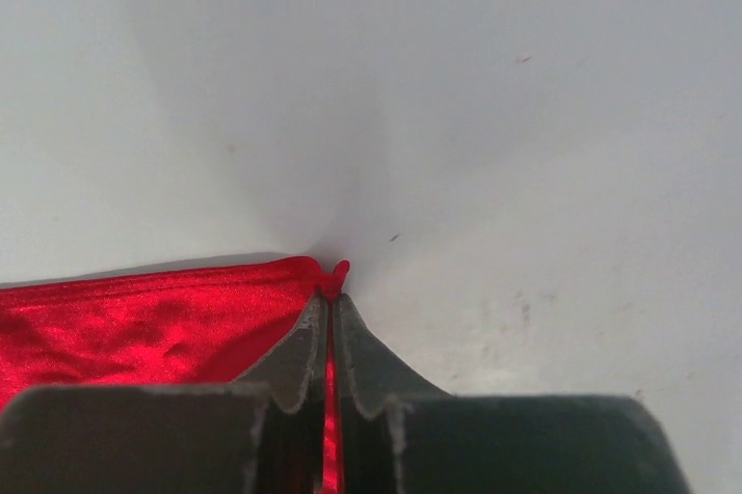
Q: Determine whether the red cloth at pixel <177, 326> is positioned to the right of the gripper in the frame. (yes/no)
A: No
